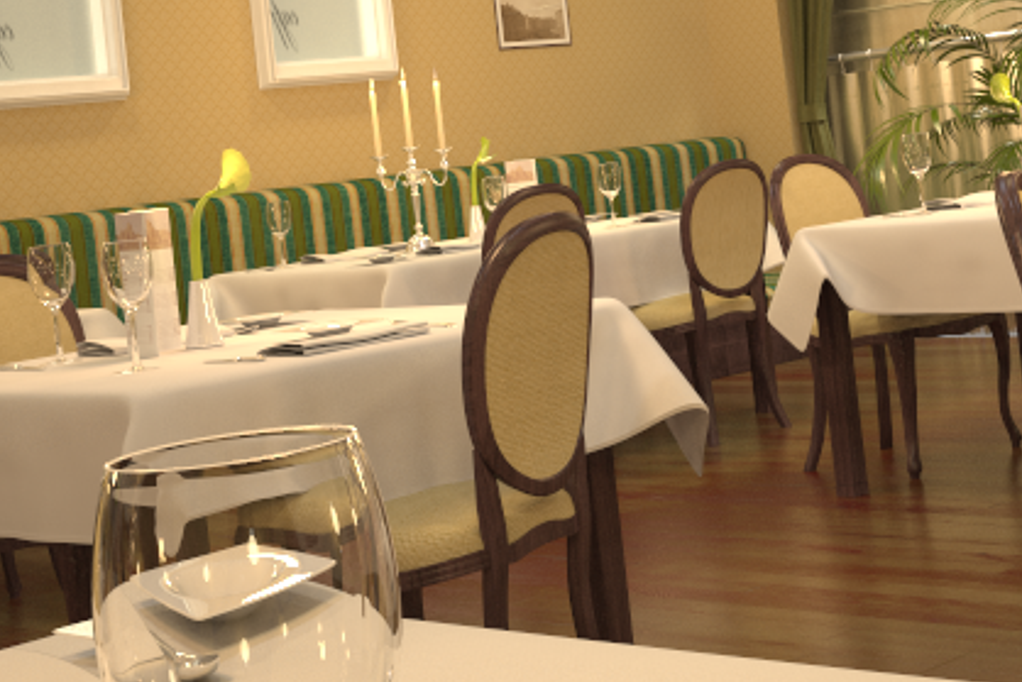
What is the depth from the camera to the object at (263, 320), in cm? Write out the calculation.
Edges: (224, 326), (306, 316)
Actual size across the line of sight ≈ 17.4 cm
Apparent size = √((306 - 224)² + (326 - 316)²) = 83 px
Focal length ≈ 2170 px
Depth = focal length × actual size / apparent size = 2170 × 17.4 / 83 = 454.9 cm
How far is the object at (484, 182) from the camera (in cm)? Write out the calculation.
Edges: (488, 138), (478, 238)
Actual size across the line of sight ≈ 36.5 cm
Apparent size = √((488 - 478)² + (238 - 138)²) = 100 px
Depth = focal length × actual size / apparent size = 2170 × 36.5 / 100 = 792.0 cm
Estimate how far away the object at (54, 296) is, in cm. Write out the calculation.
Edges: (43, 244), (59, 360)
Actual size across the line of sight ≈ 22.6 cm
Apparent size = √((59 - 43)² + (360 - 244)²) = 117 px
Depth = focal length × actual size / apparent size = 2170 × 22.6 / 117 = 419.2 cm
